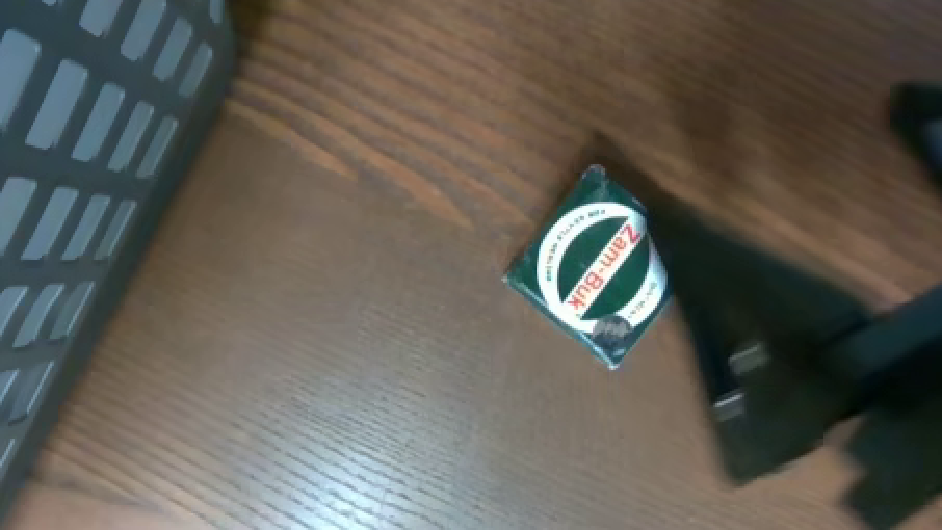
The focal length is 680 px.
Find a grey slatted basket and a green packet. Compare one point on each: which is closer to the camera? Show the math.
Grey slatted basket: at (25, 86), depth ≈ 17.7 cm
Green packet: at (589, 273), depth ≈ 28.9 cm
Depths: 17.7 < 28.9
Answer: grey slatted basket
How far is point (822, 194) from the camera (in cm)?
30.8
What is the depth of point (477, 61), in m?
0.309
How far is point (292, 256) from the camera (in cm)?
31.6
